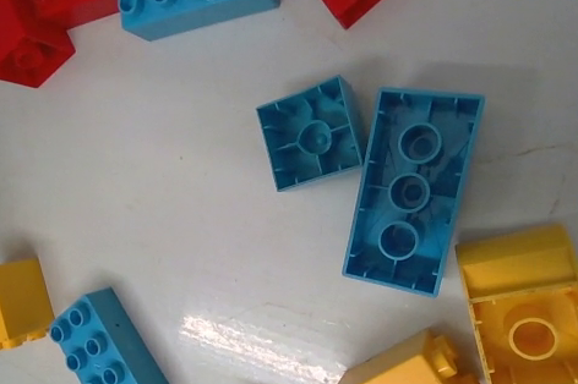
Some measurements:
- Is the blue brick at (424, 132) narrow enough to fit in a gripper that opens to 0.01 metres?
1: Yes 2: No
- 2
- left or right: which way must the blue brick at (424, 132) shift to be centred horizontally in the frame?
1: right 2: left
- 2
